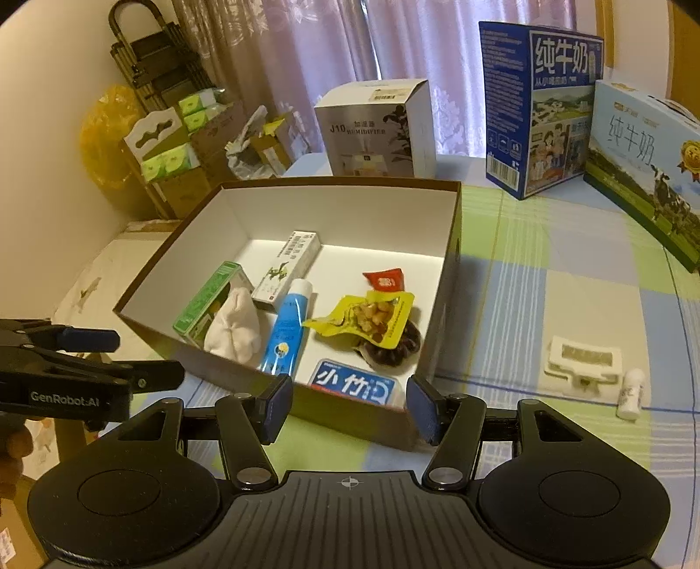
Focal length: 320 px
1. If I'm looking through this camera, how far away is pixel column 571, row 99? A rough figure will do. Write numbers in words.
thirty-five centimetres
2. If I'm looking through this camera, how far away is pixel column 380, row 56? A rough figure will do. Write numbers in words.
one hundred eleven centimetres
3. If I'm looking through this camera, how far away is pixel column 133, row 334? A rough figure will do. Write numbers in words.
eighty-six centimetres
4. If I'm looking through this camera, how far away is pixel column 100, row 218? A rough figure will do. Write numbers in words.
one hundred twenty-six centimetres
